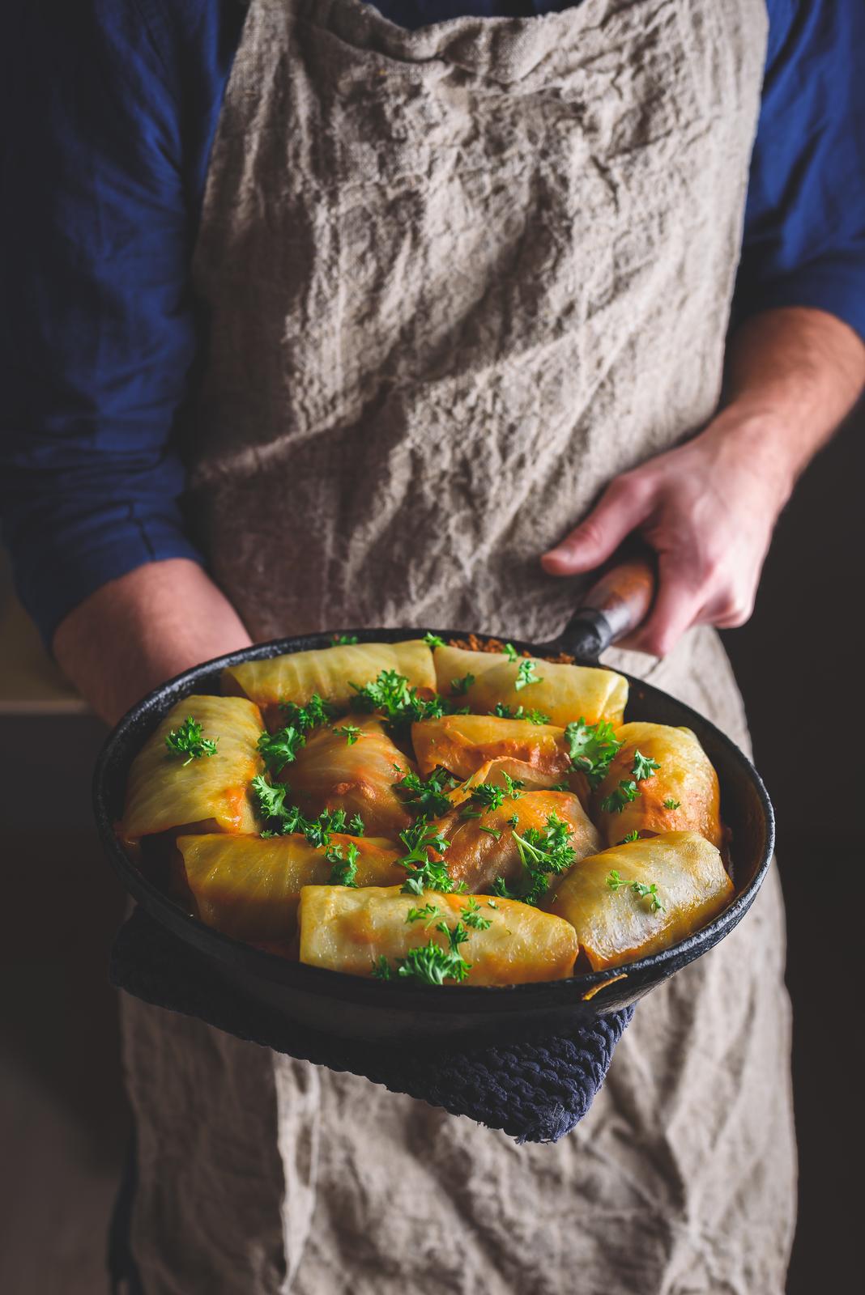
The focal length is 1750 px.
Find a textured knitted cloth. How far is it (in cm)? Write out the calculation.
Pixel: (417, 1072)
Endpoints: (110, 970), (592, 1098)
Size in pixels = √((592 - 110)² + (1098 - 970)²) = 499 px
Real size ≈ 20.9 cm
Depth = focal length · real size / size in pixels = 1750 · 20.9 / 499 = 73.3 cm
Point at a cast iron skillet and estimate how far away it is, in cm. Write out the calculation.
Pixel: (451, 1000)
Endpoints: (145, 906), (772, 813)
Size in pixels = √((772 - 145)² + (906 - 813)²) = 634 px
Real size ≈ 25.7 cm
Depth = focal length · real size / size in pixels = 1750 · 25.7 / 634 = 70.9 cm
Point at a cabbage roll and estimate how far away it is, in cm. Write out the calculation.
Pixel: (395, 936)
Endpoints: (300, 919), (577, 948)
Size in pixels = √((577 - 300)² + (948 - 919)²) = 279 px
Real size ≈ 11.2 cm
Depth = focal length · real size / size in pixels = 1750 · 11.2 / 279 = 70.3 cm
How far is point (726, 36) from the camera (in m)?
1.02
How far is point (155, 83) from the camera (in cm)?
95.5
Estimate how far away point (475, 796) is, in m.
0.77
